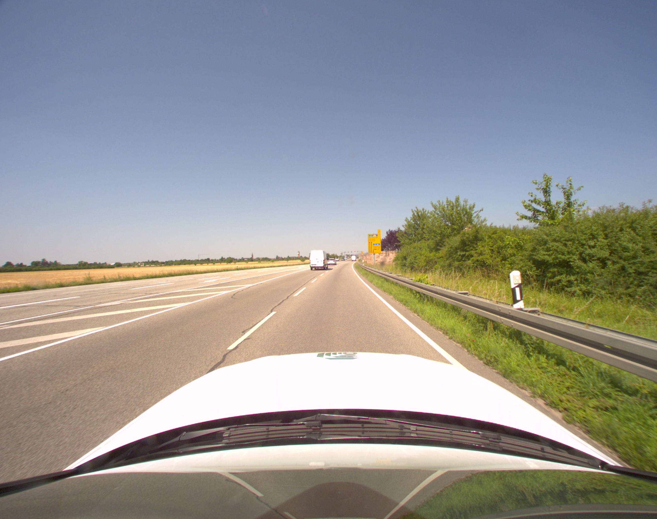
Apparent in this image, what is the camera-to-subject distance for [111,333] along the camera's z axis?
207 inches

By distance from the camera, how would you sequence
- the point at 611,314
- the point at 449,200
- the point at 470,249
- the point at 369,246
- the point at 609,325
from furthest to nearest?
1. the point at 369,246
2. the point at 449,200
3. the point at 470,249
4. the point at 611,314
5. the point at 609,325

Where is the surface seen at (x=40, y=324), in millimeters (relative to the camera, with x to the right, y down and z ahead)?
(-6922, 1537, 6117)

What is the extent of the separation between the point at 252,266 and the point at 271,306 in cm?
4578

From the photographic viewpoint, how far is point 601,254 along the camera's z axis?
6666 mm

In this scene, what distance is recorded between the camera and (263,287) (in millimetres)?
13770

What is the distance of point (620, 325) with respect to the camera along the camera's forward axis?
4948 millimetres

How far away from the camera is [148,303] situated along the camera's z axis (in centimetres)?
887

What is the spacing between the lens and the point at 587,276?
663cm

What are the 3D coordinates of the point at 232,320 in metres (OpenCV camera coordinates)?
(-2.42, 1.53, 6.31)

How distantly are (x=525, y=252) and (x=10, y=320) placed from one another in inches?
631

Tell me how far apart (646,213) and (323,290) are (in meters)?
10.9

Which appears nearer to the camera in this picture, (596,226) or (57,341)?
(57,341)

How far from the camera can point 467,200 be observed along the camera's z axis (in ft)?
62.7

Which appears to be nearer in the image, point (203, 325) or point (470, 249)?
point (203, 325)

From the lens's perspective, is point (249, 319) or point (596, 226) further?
point (596, 226)

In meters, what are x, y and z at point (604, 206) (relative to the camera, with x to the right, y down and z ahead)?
(8.30, -1.57, 7.23)

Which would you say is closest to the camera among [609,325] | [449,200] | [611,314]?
[609,325]

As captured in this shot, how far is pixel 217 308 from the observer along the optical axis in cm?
802

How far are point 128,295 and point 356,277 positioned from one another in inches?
543

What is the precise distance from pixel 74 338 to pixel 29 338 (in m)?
0.82

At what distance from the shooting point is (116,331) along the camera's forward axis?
5.43m

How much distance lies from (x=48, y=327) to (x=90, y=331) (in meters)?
1.41
